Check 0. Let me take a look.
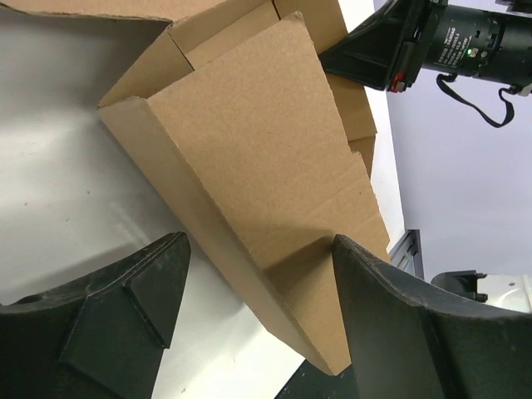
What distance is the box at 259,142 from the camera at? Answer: Relative to the camera, the box at 259,142 sits at a depth of 12.4 centimeters.
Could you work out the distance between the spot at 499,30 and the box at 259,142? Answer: The Euclidean distance from the spot at 499,30 to the box at 259,142 measures 28.0 centimeters.
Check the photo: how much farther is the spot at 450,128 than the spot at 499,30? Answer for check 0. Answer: The spot at 450,128 is more remote from the camera than the spot at 499,30 by 36.7 centimeters.
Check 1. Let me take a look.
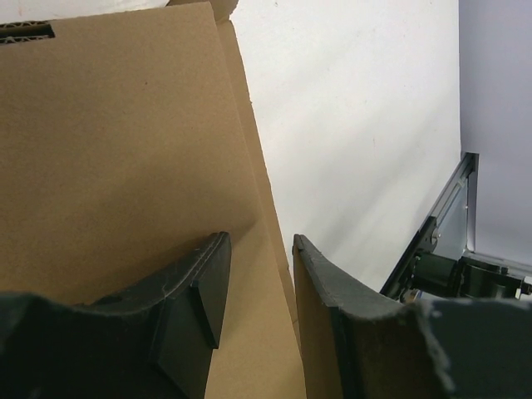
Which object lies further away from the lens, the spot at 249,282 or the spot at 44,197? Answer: Out of the spot at 249,282 and the spot at 44,197, the one further from the camera is the spot at 249,282.
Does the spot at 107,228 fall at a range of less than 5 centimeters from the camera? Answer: no
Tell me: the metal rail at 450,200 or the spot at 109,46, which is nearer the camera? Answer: Between the metal rail at 450,200 and the spot at 109,46, the one closer to the camera is the spot at 109,46.
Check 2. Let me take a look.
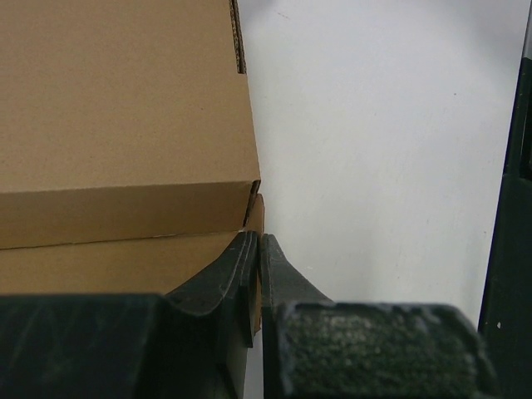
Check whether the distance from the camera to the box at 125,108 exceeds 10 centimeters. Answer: yes
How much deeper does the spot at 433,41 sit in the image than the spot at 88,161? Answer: The front-to-back separation from the spot at 88,161 back to the spot at 433,41 is 16.6 centimeters.
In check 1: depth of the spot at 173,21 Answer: The spot at 173,21 is at a depth of 12.0 centimeters.
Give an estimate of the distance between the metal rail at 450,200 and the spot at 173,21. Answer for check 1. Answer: The vector from the metal rail at 450,200 to the spot at 173,21 has a length of 63.0 centimeters.
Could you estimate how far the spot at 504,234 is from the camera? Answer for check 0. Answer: Along the camera's viewing axis, the spot at 504,234 is 62.3 centimeters out.
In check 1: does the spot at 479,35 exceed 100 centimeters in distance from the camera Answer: no
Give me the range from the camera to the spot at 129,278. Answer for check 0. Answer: The depth of the spot at 129,278 is 9.0 centimeters.
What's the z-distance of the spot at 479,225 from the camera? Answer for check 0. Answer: The range from the camera to the spot at 479,225 is 64.5 centimeters.
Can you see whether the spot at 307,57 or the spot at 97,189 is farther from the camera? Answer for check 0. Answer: Looking at the spot at 307,57 and the spot at 97,189, the one further back is the spot at 97,189.
